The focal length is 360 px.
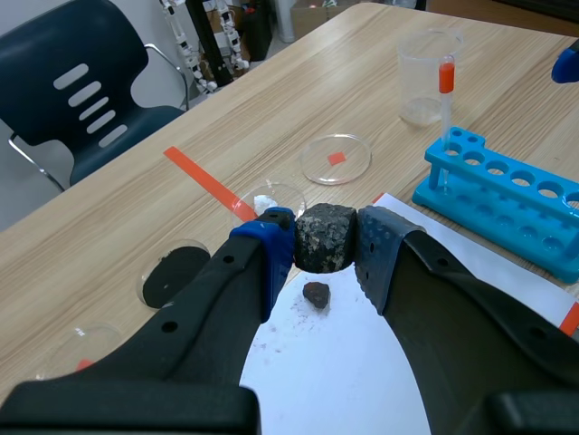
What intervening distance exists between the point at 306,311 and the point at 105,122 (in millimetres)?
1141

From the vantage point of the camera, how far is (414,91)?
45.2 cm

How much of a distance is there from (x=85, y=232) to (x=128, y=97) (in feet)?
2.982

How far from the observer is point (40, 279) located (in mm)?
442

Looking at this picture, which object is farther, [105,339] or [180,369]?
[105,339]

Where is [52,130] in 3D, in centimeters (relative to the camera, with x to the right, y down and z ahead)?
(-69.9, -27.4, 102.7)

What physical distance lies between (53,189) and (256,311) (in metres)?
1.249

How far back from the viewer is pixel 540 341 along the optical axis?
0.068 meters

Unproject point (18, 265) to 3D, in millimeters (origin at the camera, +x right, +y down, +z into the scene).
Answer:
(-362, 55, 465)

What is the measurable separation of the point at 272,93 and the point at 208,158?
17.1cm

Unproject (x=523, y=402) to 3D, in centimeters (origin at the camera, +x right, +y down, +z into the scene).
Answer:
(3.3, 2.5, 5.0)

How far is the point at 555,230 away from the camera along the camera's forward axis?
0.328 meters

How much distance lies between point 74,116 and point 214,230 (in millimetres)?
919

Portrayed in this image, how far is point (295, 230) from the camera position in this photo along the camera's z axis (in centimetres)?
13.9

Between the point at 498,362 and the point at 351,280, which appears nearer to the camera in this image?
the point at 498,362

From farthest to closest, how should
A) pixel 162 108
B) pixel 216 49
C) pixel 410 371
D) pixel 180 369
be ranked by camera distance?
pixel 216 49
pixel 162 108
pixel 410 371
pixel 180 369

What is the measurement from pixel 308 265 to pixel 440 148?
262 mm

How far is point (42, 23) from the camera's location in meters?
0.954

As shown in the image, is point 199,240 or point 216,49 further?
point 216,49

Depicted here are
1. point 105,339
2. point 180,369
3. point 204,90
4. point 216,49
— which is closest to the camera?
point 180,369

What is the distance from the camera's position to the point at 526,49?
54.2cm

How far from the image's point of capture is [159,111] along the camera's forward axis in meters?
1.282

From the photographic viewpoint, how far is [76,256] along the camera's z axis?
45.4 centimetres
